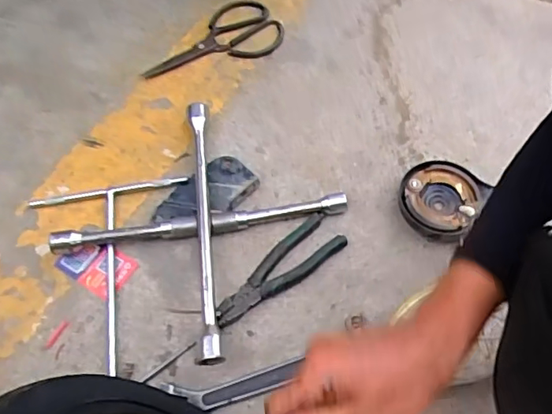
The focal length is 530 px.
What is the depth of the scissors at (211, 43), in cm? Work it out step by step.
Opposite edges: (143, 73), (278, 47)
Actual span parallel to the image plane ≈ 21.0 cm
Span in the image = √((278 - 143)² + (73 - 47)²) = 137 px
Depth = focal length · actual span / span in the image = 530 · 21.0 / 137 = 81.2 cm
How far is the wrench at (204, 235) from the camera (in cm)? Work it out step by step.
Opposite edges: (341, 193), (200, 364)
Actual span parallel to the image plane ≈ 27.1 cm
Span in the image = √((341 - 200)² + (364 - 193)²) = 222 px
Depth = focal length · actual span / span in the image = 530 · 27.1 / 222 = 64.7 cm
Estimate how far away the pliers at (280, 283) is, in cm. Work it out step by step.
Opposite edges: (221, 328), (337, 235)
Actual span parallel to the image plane ≈ 17.9 cm
Span in the image = √((337 - 221)² + (328 - 235)²) = 149 px
Depth = focal length · actual span / span in the image = 530 · 17.9 / 149 = 63.7 cm
